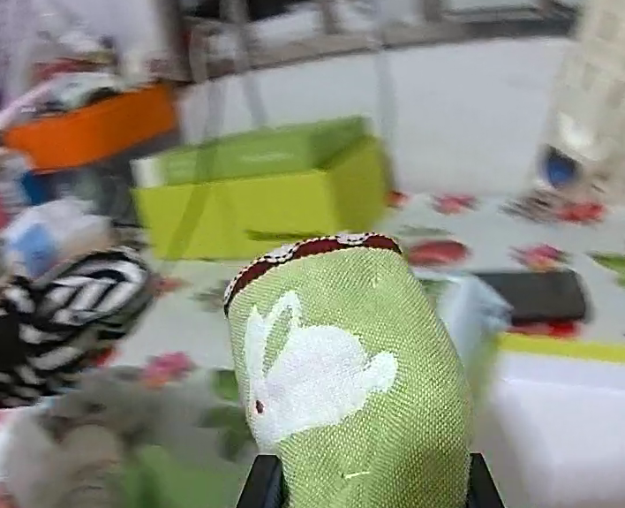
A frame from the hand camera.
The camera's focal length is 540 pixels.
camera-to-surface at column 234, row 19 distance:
29.2 in
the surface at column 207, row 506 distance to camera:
10.7 in
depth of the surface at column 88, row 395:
12.4 in
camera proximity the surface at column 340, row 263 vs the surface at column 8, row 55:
The surface at column 340, row 263
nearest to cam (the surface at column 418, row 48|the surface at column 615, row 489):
The surface at column 615, row 489
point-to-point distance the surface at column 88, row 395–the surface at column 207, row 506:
4.2 in
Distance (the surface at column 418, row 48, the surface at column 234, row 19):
11.5 in
